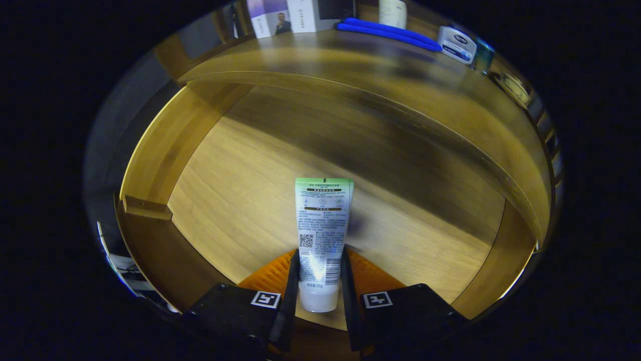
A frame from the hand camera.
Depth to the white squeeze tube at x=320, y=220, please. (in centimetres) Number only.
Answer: 10.5
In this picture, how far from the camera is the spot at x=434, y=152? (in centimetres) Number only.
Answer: 17.0
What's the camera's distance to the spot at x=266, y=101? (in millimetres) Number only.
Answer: 211
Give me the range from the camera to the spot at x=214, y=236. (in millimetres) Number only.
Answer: 159
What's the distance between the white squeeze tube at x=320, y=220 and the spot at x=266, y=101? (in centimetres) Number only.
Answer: 22.4
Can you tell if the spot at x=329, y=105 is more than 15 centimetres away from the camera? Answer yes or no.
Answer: Yes.
